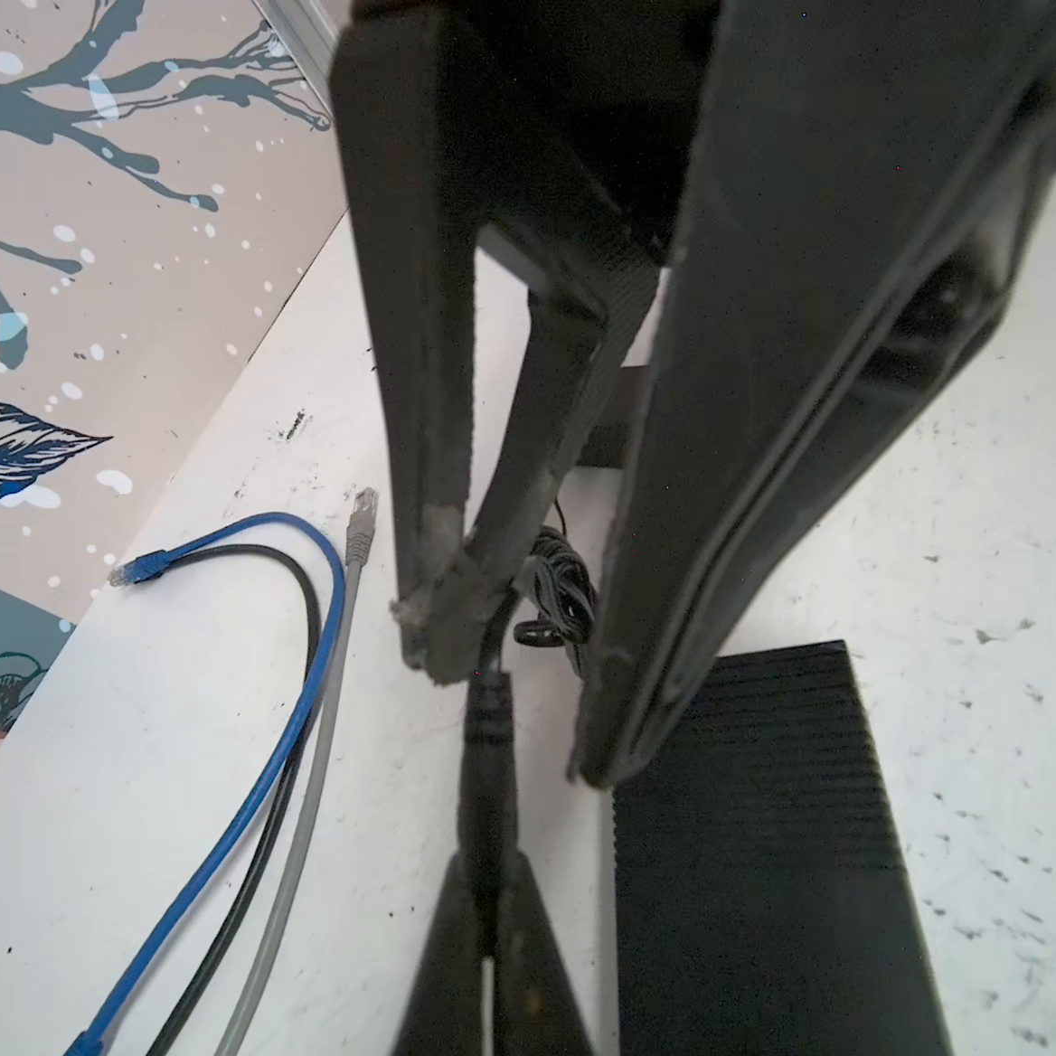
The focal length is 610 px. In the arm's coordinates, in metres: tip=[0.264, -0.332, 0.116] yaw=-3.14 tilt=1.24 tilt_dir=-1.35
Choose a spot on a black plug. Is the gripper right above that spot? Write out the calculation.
Black plug: at (485, 743)
Where the gripper would land: (653, 954)
Gap right in the image ≈ 0.014 m (measured in the arm's xy plane; from this camera angle, the point appears left of the landing spot)
Gap up in the image ≈ 0.011 m
Image right, in the arm's axes = (cos(yaw), sin(yaw)) = (cos(-3.14), sin(-3.14)) = (-1.000, -0.002)
Image up, in the arm's axes = (-sin(yaw), cos(yaw)) = (0.002, -1.000)
Move = gap right × image right + gap up × image up = 0.014 × (-1.000, -0.002) + 0.011 × (0.002, -1.000) = (-0.014, -0.011) m
Goal = tip + move = (0.264, -0.332) + (-0.014, -0.011) = (0.250, -0.343) m
Length of the move = √((-0.014)² + (-0.011)²) = 0.018 m
Lined up (within 0.02 m)? 0.018 < 0.02, so yes
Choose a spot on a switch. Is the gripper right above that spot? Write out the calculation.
Switch: at (755, 845)
Where the gripper would land: (653, 954)
Gap right in the image ≈ 0.030 m
Gap up in the image ≈ 0.019 m
Image right, in the arm's axes = (cos(yaw), sin(yaw)) = (cos(-3.14), sin(-3.14)) = (-1.000, -0.002)
Image up, in the arm's axes = (-sin(yaw), cos(yaw)) = (0.002, -1.000)
Move = gap right × image right + gap up × image up = 0.030 × (-1.000, -0.002) + 0.019 × (0.002, -1.000) = (-0.030, -0.019) m
Goal = tip + move = (0.264, -0.332) + (-0.030, -0.019) = (0.234, -0.351) m
Length of the move = √((-0.030)² + (-0.019)²) = 0.036 m
Lined up (within 0.02 m)? 0.036 ≥ 0.02, so no
